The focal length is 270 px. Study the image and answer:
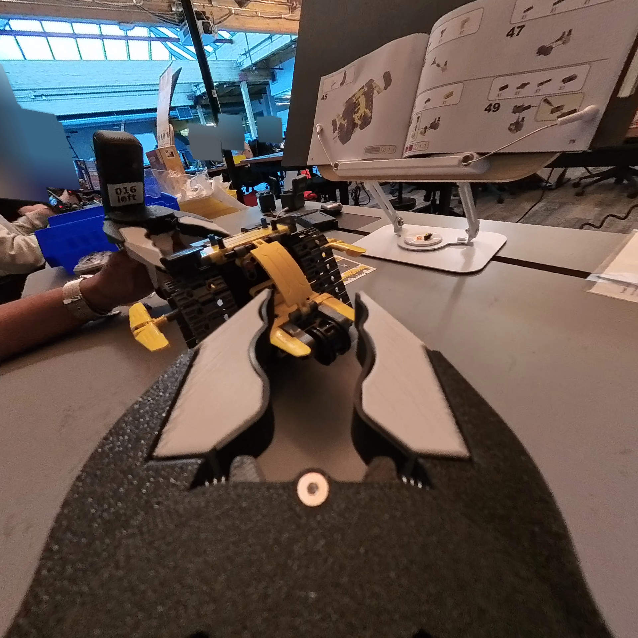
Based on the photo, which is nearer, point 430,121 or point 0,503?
point 0,503

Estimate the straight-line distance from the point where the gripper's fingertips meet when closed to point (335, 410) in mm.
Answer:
111

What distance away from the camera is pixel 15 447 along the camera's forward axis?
0.23 metres

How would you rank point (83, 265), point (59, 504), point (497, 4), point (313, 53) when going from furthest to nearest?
point (83, 265)
point (313, 53)
point (497, 4)
point (59, 504)

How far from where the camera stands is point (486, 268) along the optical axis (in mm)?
370

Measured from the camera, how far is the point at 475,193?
1793 millimetres

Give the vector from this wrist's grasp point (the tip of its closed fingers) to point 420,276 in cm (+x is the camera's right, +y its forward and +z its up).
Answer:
(14.3, 22.5, 4.5)

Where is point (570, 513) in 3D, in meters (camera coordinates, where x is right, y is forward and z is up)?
(0.135, 0.144, -0.104)

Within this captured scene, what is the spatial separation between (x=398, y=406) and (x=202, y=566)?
5.3 centimetres

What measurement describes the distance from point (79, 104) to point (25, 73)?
27.28 inches

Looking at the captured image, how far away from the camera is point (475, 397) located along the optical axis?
0.08 meters

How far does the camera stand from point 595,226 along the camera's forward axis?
7.079ft

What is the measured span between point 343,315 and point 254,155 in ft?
15.68

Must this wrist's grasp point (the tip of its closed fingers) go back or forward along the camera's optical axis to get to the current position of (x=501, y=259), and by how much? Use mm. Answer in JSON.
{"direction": "forward", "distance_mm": 236}

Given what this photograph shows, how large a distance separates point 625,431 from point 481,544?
21.7 cm

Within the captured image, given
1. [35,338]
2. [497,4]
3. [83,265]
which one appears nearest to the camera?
[497,4]

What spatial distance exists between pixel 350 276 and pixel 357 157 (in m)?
0.17

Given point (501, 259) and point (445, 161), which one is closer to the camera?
point (445, 161)

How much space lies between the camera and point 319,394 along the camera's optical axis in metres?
0.23

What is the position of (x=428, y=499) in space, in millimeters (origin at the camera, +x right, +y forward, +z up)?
(21, 51, -34)

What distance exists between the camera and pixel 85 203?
1.20m

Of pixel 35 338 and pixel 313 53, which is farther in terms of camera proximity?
pixel 313 53

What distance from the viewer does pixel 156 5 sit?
448.9 cm

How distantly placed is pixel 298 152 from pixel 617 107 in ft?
1.32

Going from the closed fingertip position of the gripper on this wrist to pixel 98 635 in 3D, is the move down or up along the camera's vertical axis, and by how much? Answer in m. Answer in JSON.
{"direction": "down", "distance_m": 0.057}

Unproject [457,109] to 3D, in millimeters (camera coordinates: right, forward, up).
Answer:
(144, 279, 218)

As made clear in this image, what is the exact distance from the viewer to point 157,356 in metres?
0.31
